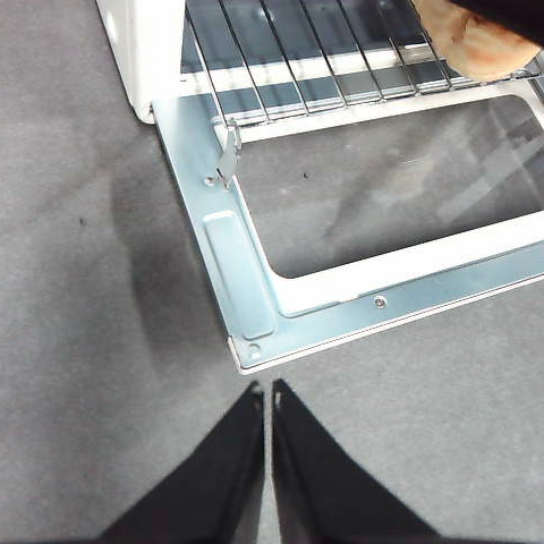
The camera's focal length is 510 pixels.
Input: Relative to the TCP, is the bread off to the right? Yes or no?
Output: yes
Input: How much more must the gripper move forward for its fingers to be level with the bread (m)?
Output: 0.177 metres
